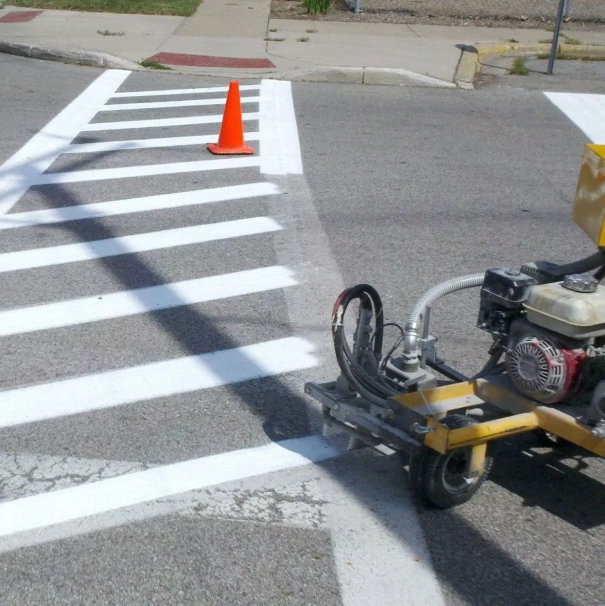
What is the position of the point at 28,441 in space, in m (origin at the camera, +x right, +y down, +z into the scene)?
(-1.22, 0.62, 4.12)

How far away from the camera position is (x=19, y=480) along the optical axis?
3.81 meters

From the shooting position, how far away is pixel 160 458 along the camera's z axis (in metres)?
4.01

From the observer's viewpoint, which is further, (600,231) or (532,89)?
(532,89)

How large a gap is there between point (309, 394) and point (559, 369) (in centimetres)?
112

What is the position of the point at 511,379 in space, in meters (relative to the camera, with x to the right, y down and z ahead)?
(0.86, 0.32, 3.81)

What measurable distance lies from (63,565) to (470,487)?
160cm

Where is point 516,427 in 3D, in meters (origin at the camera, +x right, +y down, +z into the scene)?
(0.83, 0.48, 3.58)

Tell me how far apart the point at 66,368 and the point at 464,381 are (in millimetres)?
2110

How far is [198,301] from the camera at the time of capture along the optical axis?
5.72 meters

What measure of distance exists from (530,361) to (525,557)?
74 cm

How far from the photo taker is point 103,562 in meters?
3.31

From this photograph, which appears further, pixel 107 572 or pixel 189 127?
pixel 189 127

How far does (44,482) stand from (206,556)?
86cm

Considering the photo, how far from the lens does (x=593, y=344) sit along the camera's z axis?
11.9ft

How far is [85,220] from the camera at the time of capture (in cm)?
717

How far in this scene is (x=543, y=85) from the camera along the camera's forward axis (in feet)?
43.7

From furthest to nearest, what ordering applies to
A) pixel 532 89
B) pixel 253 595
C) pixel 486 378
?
pixel 532 89 → pixel 486 378 → pixel 253 595

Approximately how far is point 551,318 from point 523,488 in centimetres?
81

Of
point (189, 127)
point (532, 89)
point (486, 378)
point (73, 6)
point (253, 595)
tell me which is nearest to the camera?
point (253, 595)

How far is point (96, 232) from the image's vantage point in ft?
22.6

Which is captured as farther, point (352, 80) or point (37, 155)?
point (352, 80)

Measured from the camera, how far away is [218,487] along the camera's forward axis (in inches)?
150
